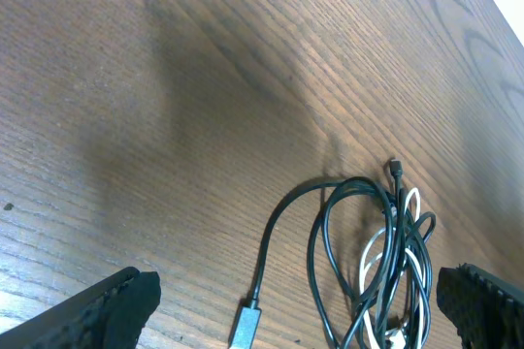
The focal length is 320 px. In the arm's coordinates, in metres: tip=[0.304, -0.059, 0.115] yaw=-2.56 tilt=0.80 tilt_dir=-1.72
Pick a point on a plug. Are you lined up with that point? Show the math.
Plug: pixel (248, 318)
Spot straight below the gripper: (185, 244)
Offset right in the picture ≈ 0.043 m
Offset up in the picture ≈ -0.052 m
Picture right, in the arm's axes = (cos(yaw), sin(yaw)) = (cos(-2.56), sin(-2.56)) = (-0.836, -0.549)
Picture up, in the arm's axes = (-sin(yaw), cos(yaw)) = (0.549, -0.836)
Move = offset right · picture right + offset up · picture up = 0.043 · (-0.836, -0.549) + (-0.052) · (0.549, -0.836) = (-0.064, 0.020) m
New position = tip + move = (0.304, -0.059) + (-0.064, 0.020) = (0.240, -0.039) m
Length of the move = √((-0.064)² + 0.020²) = 0.067 m
Lined up (within 0.02 m)? 0.067 ≥ 0.02, so no
